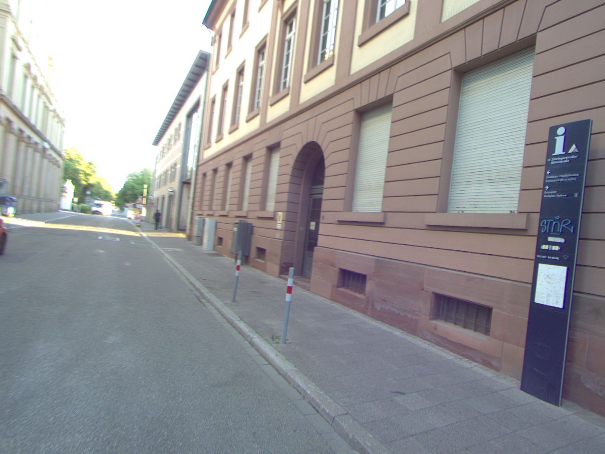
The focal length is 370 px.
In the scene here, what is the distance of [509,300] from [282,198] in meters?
7.70

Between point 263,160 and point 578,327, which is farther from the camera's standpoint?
point 263,160

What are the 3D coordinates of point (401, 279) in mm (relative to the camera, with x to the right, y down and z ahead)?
(1677, 860, 6251)

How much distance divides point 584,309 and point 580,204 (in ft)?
3.45

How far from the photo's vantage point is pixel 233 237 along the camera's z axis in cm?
1542

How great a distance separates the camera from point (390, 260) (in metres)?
6.65

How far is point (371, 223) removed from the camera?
7.19m

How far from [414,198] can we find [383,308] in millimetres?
1923

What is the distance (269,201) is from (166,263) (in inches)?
158

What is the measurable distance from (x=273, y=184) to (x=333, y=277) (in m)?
5.33

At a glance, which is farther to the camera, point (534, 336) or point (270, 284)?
point (270, 284)

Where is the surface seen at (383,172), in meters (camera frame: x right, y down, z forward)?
(1.62, -1.04, 7.44)

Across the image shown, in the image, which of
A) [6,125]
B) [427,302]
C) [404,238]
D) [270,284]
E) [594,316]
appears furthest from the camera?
[6,125]

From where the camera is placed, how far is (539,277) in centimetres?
402

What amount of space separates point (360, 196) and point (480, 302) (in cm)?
375

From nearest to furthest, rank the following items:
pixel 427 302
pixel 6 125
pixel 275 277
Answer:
pixel 427 302
pixel 275 277
pixel 6 125

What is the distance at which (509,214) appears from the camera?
4.92 meters

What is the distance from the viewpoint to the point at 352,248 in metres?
7.67

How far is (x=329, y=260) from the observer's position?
8.37 meters

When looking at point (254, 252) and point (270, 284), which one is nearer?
point (270, 284)

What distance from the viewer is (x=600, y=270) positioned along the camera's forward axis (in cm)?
372

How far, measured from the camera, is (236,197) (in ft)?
51.7

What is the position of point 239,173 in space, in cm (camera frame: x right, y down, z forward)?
(-263, -214, 1571)
